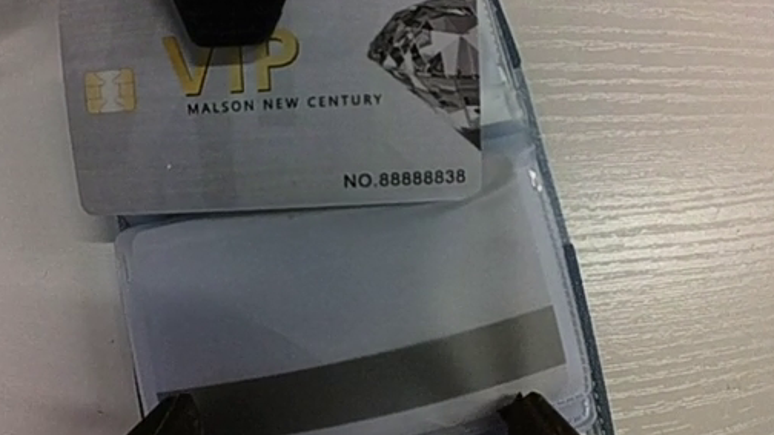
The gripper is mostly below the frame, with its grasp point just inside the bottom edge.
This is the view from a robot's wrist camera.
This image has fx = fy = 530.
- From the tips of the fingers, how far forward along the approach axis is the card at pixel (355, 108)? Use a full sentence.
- The approach depth from the fingertips to the card at pixel (355, 108) is about 3.3 cm.
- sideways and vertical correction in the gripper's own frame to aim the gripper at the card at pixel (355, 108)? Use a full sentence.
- To line the gripper up with the card at pixel (355, 108) in its own frame, it should move 0.1 cm to the right and 5.3 cm up.
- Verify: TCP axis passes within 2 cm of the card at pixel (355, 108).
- No
